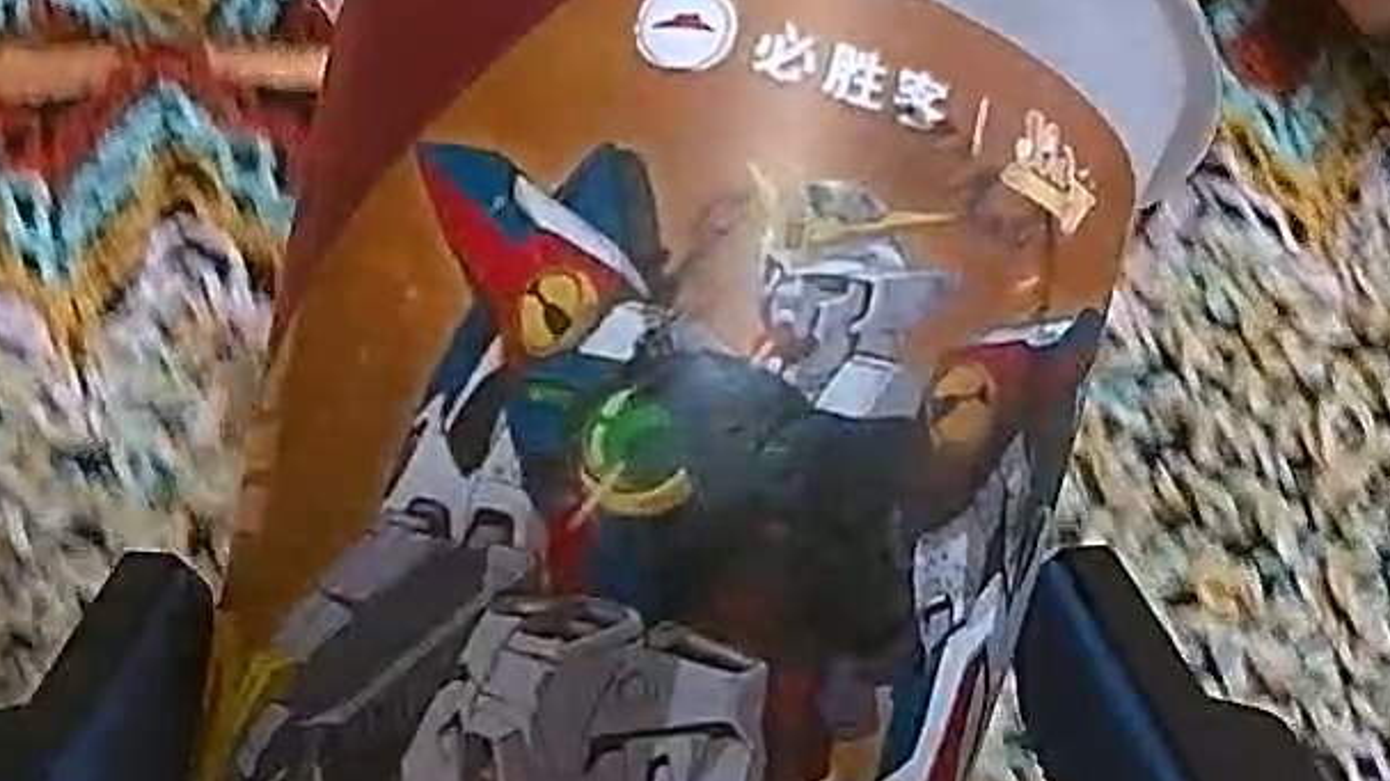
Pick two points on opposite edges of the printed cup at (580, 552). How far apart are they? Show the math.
Actual size ≈ 5.7 cm
Edges: (243, 510), (1020, 609)
Size in the image = √((1020 - 243)² + (609 - 510)²) = 783 px
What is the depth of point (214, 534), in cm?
19.2
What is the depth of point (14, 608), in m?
0.187
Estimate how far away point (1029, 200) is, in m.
0.097
